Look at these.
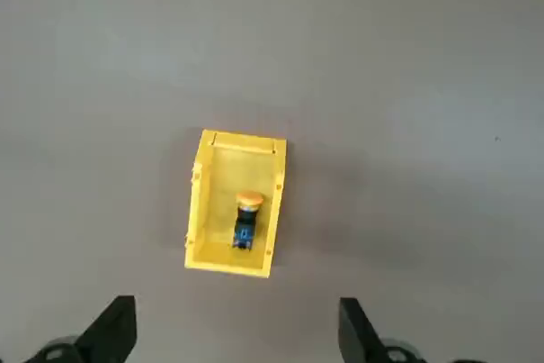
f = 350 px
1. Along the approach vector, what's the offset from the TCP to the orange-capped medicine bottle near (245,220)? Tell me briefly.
33.7cm more.
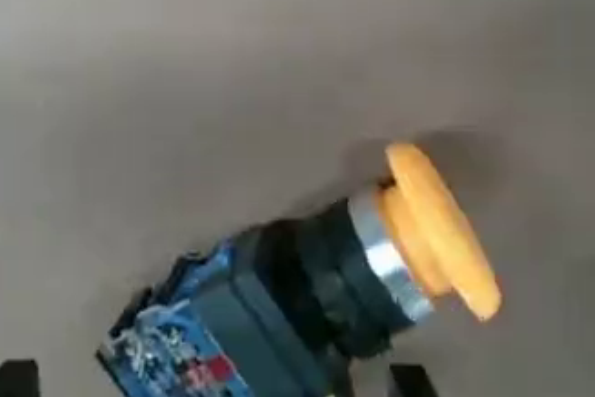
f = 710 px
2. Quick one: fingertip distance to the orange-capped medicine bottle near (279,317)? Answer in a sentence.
Distance is 2.8cm.
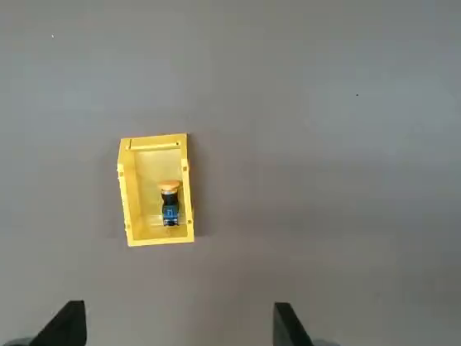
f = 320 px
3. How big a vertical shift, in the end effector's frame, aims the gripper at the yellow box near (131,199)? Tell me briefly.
Approximately 0.5cm up.
